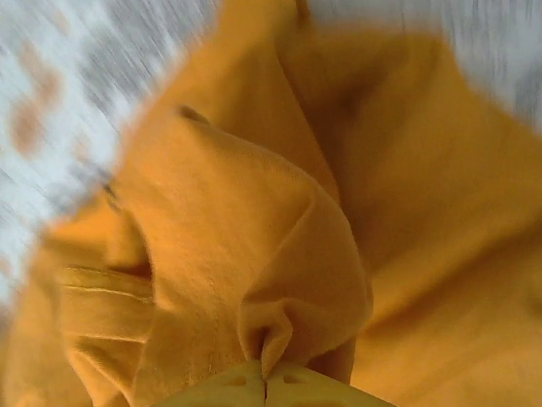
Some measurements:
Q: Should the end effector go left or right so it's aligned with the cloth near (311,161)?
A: right
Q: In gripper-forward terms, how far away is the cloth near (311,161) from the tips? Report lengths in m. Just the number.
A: 0.10
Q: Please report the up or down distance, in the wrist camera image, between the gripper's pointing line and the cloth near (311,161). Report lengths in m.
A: 0.03 up
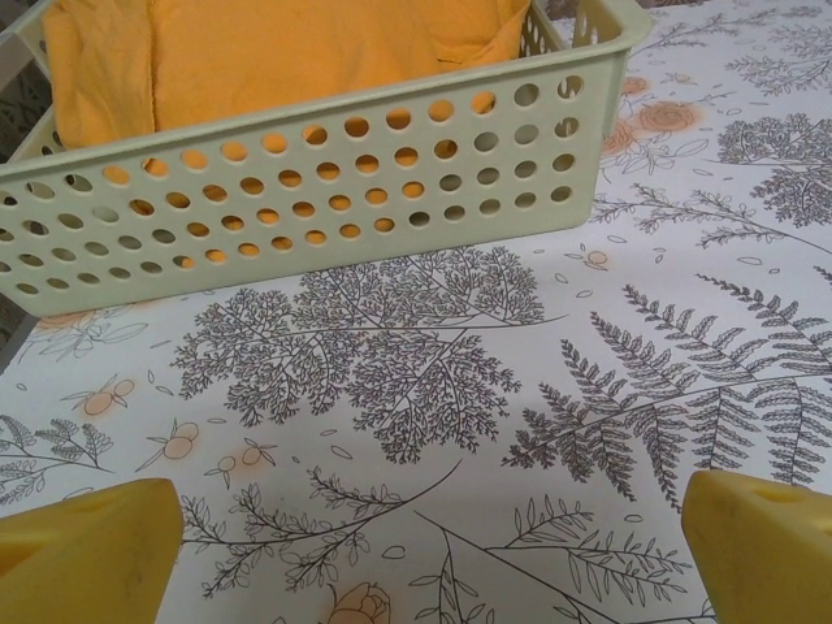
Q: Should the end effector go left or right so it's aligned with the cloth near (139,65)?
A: left
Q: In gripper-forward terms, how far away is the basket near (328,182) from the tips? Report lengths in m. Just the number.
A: 0.13
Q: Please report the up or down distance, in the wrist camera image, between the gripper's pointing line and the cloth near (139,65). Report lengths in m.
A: 0.07 up
